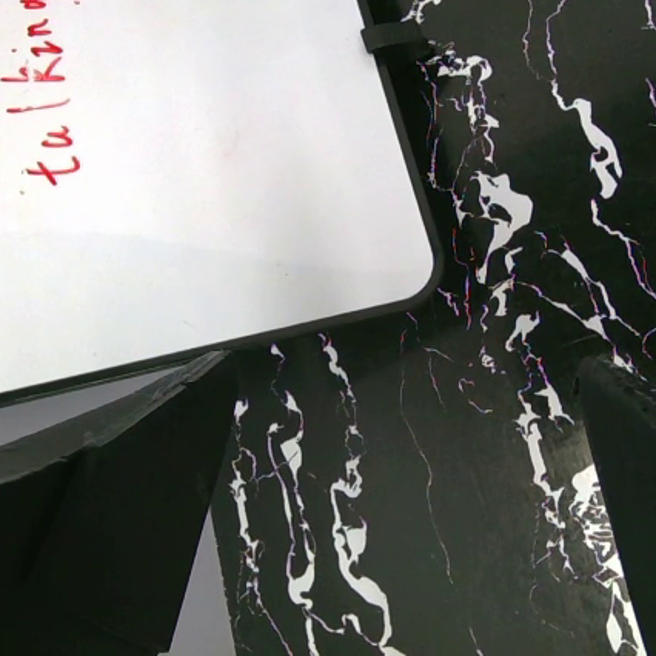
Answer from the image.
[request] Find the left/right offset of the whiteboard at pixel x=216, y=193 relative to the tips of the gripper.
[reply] About 9.2 cm to the left.
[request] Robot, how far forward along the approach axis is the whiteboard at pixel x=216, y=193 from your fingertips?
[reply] About 13.4 cm.
